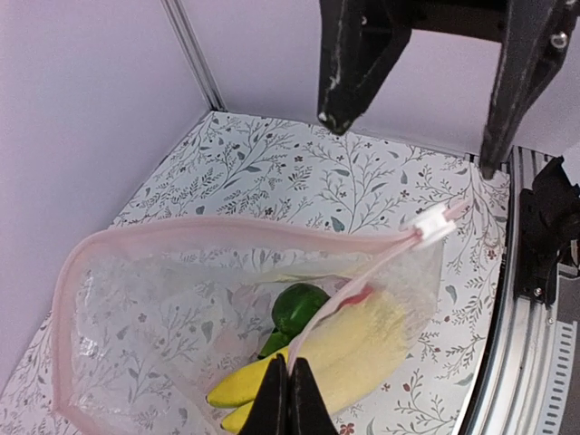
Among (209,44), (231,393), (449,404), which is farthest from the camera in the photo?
(209,44)

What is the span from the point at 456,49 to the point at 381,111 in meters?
0.209

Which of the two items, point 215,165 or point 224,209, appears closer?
point 224,209

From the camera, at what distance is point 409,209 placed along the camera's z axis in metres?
0.460

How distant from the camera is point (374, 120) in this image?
61.2cm

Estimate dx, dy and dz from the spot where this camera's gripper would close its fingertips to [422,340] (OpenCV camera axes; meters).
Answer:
(0.171, 0.108, 0.249)

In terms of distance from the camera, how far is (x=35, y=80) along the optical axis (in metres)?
0.382

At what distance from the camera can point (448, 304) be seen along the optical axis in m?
0.359

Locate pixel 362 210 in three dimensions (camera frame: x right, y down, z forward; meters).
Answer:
(0.118, -0.004, 0.479)

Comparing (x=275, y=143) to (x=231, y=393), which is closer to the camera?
(x=231, y=393)

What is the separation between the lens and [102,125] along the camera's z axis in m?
0.535

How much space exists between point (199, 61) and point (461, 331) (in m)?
0.771

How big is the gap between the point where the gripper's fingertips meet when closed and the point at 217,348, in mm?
304

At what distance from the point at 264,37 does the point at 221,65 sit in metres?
0.157

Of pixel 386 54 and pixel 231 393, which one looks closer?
pixel 386 54

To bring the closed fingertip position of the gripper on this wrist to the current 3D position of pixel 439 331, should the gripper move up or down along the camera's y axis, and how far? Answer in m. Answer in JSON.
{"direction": "down", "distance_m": 0.098}

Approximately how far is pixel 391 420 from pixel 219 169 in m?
0.528

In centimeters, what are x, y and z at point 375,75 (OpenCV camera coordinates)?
(3.2, -5.1, 10.3)

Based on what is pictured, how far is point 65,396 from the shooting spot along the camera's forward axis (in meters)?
0.308

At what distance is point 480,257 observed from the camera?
0.384 meters

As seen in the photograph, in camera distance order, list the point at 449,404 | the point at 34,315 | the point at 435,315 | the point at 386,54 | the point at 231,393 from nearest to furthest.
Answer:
the point at 386,54 < the point at 231,393 < the point at 449,404 < the point at 435,315 < the point at 34,315

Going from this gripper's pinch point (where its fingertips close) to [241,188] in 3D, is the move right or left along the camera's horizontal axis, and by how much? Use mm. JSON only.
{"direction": "left", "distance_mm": 84}

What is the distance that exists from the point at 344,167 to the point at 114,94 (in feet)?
1.594

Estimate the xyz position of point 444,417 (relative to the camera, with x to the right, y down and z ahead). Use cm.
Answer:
(18.6, 24.1, 27.8)

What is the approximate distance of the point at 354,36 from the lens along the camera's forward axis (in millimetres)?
84

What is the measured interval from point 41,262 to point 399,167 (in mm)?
707

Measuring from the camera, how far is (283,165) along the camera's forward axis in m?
0.576
